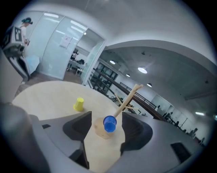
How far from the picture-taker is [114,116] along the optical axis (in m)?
0.261

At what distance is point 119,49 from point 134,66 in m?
2.248

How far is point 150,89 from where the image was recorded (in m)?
4.387

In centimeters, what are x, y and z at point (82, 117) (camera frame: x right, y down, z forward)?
(-3.7, 4.5, 6.5)

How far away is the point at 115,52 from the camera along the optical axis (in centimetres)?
402.5

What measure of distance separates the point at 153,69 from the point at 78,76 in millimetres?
5260

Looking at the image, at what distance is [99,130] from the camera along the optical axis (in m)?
0.257

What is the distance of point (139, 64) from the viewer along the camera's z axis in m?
3.643

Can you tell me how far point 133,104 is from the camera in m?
5.088

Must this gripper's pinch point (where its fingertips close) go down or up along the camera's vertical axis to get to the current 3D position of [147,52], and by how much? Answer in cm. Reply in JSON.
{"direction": "up", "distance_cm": 190.8}

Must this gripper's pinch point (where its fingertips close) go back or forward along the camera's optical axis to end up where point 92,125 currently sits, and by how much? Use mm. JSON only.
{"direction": "forward", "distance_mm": 169}

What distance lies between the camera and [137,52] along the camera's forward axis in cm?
255.0

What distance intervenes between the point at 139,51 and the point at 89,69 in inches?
116.96

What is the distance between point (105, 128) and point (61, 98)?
1.237 ft

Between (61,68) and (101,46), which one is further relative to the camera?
(101,46)

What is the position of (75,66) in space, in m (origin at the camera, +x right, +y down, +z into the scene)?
(-2.414, -1.553, 3.411)

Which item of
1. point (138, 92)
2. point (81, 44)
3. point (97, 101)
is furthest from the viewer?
point (138, 92)

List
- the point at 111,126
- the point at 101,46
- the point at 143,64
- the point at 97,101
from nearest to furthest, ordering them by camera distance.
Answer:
the point at 111,126, the point at 97,101, the point at 101,46, the point at 143,64

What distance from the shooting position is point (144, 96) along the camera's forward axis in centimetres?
463.8

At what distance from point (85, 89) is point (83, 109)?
13.20 inches

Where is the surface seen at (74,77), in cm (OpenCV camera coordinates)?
(-185.1, -51.3, 257.3)

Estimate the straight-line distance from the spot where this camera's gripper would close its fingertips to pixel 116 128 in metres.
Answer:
0.366

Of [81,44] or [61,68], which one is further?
[81,44]

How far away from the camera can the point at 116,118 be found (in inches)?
17.16

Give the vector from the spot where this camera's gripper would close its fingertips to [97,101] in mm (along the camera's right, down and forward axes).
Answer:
(-105, 110, 434)

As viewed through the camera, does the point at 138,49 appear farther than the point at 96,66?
No

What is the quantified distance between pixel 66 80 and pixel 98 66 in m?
4.050
